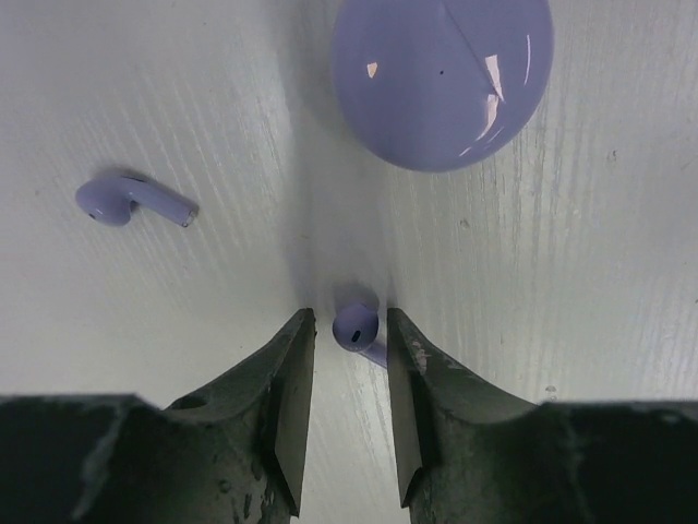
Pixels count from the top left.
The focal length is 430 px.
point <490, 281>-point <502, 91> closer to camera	point <502, 91>
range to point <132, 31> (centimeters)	10.6
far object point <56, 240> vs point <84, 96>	point <56, 240>
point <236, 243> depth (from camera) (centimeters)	13.6
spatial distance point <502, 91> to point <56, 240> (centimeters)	14.3
